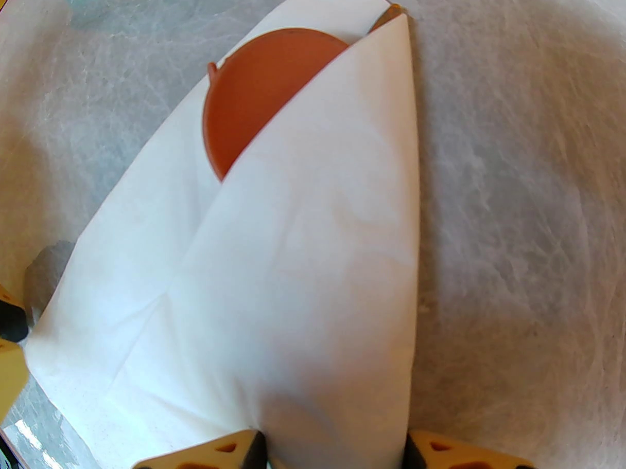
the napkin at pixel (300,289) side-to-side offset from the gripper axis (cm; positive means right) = -0.8
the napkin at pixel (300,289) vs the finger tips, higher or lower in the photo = higher
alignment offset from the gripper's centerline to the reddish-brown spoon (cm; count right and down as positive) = (-1.9, -8.6)
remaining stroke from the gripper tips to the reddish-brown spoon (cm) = 2.0
